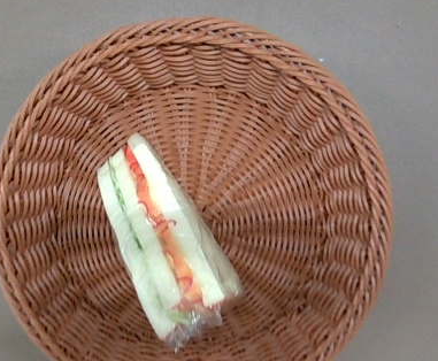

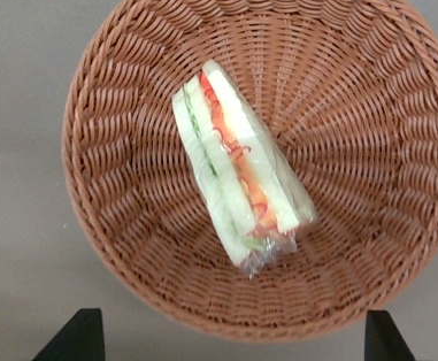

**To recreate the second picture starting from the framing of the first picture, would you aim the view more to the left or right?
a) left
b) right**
a) left

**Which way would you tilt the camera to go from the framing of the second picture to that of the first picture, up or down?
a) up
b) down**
a) up

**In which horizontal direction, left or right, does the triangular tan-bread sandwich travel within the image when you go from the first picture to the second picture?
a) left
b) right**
b) right

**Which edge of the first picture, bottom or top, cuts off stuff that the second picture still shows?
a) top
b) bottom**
b) bottom

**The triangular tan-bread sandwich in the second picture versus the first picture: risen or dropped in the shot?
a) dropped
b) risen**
b) risen

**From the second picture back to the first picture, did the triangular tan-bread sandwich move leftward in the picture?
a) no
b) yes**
b) yes

